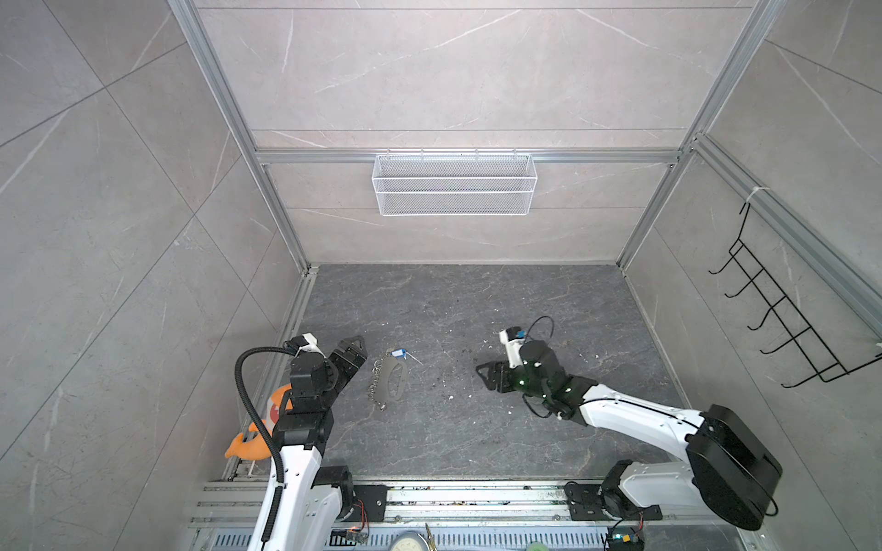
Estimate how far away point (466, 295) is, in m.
1.138
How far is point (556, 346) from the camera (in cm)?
101.4
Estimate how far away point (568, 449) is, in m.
0.828
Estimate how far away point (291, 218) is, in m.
1.114
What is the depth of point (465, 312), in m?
1.100
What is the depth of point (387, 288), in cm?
116.0
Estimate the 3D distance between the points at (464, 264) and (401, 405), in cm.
56.1
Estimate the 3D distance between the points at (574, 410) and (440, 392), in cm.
40.2
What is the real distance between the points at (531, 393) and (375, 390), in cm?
43.3
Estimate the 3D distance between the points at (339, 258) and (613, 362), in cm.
98.8
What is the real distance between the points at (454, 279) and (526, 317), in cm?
28.6
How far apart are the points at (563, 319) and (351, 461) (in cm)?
73.8
